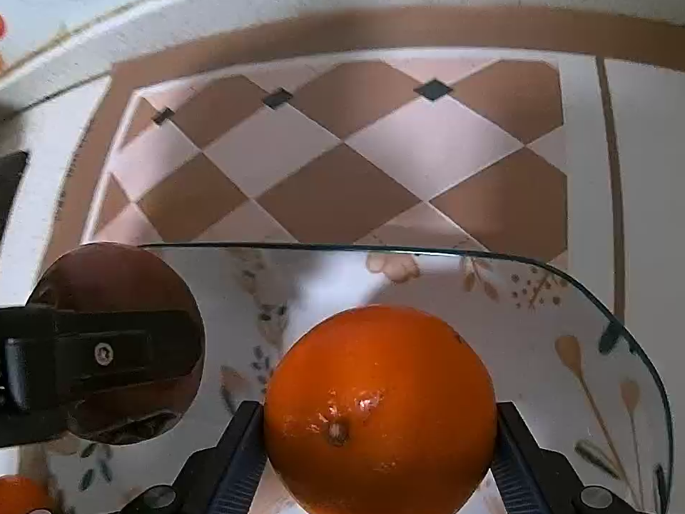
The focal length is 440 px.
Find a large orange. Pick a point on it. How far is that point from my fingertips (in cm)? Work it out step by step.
Where the fingertips would meet: at (379, 417), depth: about 12.9 cm
Large orange: at (380, 418), depth: about 8.9 cm
Forward = object depth - fingertip depth = 8.9 - 12.9 = -4.0 cm
Right of the fingertips: about 0.0 cm
Down from the fingertips: about -1.1 cm
Straight-line distance = sqrt(forward^2 + right^2 + down^2) = sqrt((-4.0)^2 + 0.0^2 + (-1.1)^2) = 4.1 cm
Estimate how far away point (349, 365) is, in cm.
9.6
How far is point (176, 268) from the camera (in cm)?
17.4
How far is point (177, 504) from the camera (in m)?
0.069
